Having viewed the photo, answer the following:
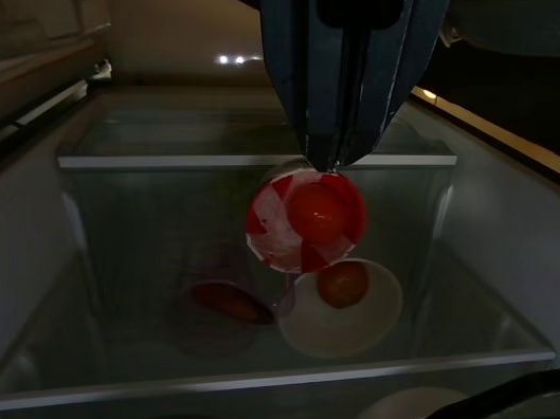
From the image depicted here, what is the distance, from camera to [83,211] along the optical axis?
1.712 ft

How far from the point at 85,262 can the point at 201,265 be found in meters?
0.146

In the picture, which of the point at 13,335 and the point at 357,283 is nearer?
the point at 13,335

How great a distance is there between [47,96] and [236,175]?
0.245 meters

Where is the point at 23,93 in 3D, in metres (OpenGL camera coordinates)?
(-0.268, 0.122, -0.444)

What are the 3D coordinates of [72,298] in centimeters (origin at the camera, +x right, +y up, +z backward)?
(-24.9, -10.8, -50.7)

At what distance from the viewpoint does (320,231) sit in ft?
1.636

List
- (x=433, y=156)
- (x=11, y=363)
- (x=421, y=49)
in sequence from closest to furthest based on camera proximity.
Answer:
(x=421, y=49)
(x=11, y=363)
(x=433, y=156)

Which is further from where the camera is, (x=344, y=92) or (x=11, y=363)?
(x=11, y=363)

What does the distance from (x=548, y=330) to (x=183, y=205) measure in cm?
41.6

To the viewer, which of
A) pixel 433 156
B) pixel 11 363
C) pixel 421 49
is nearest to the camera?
pixel 421 49

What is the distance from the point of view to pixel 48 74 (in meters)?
0.505

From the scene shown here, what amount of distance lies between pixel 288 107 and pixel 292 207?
0.411 metres

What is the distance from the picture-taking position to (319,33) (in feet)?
0.221

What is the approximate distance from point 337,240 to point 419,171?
0.144 meters

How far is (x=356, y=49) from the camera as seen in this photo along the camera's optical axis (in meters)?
0.069

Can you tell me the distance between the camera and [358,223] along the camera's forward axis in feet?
1.576

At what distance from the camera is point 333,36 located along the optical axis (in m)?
0.068

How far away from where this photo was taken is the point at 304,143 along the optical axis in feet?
0.289

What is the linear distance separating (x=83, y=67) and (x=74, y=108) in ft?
0.259

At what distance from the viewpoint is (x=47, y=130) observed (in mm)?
507

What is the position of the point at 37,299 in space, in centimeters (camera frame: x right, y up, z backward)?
(-25.0, -9.4, -43.6)
